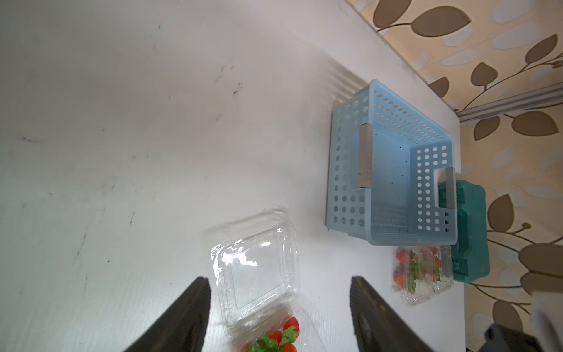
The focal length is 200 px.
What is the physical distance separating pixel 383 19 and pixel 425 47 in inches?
5.80

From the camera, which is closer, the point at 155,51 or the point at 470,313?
the point at 155,51

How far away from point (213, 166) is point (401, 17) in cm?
52.5

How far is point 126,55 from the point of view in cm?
19.3

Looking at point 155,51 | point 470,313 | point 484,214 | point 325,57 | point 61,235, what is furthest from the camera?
point 470,313

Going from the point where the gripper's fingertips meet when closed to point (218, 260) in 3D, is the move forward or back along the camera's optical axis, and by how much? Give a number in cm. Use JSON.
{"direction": "forward", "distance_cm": 12.7}

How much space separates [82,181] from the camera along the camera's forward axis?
0.554ft

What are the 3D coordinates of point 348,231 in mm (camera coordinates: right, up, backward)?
(93, -74, -272)

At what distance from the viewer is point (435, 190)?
0.398 meters

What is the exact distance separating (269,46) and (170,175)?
216 mm

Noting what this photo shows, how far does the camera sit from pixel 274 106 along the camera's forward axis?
0.920ft

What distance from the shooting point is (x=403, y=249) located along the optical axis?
397 mm

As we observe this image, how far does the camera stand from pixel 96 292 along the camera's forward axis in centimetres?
16.9

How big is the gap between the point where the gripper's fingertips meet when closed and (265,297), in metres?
0.181

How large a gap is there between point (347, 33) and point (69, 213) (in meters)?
0.482

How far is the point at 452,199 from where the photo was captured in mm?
377

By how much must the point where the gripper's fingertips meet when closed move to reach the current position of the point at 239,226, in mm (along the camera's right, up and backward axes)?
(-50, -8, -143)

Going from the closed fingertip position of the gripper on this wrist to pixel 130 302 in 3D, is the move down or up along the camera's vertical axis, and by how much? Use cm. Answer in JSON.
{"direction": "down", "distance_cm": 5.9}

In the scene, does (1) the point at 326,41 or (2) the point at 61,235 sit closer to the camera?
(2) the point at 61,235

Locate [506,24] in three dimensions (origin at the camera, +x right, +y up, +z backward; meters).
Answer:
(0.499, 0.311, -0.433)

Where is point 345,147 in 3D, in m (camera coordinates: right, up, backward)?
(0.098, 0.038, -0.298)

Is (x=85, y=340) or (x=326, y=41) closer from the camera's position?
(x=85, y=340)

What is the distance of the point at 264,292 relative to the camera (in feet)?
0.814

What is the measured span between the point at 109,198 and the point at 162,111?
3.62 inches

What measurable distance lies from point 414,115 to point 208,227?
1.243 feet

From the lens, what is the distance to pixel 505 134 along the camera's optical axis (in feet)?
2.110

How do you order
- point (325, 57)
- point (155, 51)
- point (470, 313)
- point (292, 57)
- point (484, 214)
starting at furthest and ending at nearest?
1. point (470, 313)
2. point (484, 214)
3. point (325, 57)
4. point (292, 57)
5. point (155, 51)
